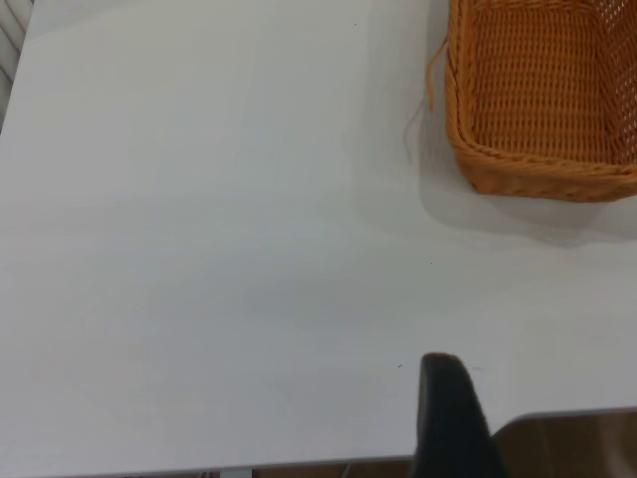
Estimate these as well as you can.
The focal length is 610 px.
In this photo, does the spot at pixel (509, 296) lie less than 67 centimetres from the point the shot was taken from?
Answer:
Yep.
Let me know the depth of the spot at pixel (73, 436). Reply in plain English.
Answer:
It's about 46.4 centimetres away.
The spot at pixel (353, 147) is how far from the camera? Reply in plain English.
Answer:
Estimated at 58.0 centimetres.
